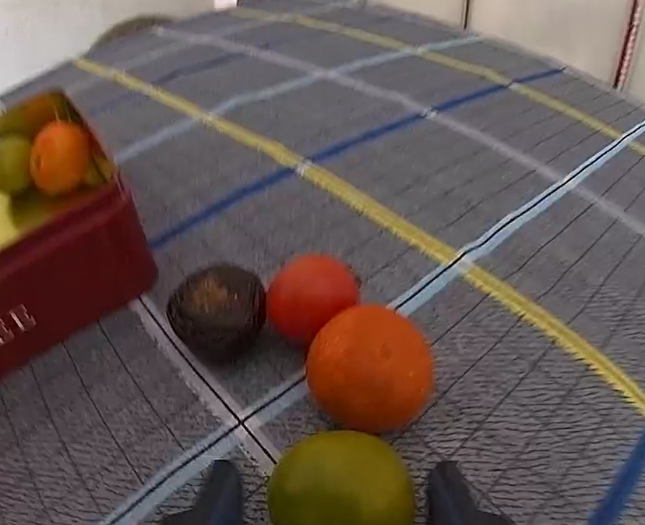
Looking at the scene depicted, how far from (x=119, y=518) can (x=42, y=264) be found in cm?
9.1

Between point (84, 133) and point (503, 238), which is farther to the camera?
point (84, 133)

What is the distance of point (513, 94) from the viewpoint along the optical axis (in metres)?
0.342

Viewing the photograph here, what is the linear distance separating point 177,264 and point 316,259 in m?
0.073

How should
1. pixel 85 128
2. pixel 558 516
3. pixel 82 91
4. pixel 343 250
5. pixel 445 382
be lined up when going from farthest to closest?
1. pixel 82 91
2. pixel 85 128
3. pixel 343 250
4. pixel 445 382
5. pixel 558 516

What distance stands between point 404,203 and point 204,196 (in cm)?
9.9

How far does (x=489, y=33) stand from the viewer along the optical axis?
934 millimetres

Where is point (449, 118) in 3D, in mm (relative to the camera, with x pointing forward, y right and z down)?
(302, 82, -98)

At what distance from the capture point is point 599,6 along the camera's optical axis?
24.52 inches

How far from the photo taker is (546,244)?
0.674 feet

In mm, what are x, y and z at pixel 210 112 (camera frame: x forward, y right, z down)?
(319, -77, -106)

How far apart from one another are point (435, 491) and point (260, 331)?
0.092 metres

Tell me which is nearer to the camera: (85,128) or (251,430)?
(251,430)

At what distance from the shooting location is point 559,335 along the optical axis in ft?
0.544

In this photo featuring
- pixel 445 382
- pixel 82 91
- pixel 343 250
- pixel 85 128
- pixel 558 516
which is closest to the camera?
pixel 558 516

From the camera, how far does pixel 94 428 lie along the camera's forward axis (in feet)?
0.470

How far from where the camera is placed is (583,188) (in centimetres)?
24.3

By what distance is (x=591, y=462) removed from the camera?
0.127 m

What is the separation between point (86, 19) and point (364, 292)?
1.718 m

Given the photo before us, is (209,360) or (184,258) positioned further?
(184,258)

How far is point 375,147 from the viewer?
269mm

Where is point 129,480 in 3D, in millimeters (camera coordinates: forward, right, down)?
(129, -61, 65)

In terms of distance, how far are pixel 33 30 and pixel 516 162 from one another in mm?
1672
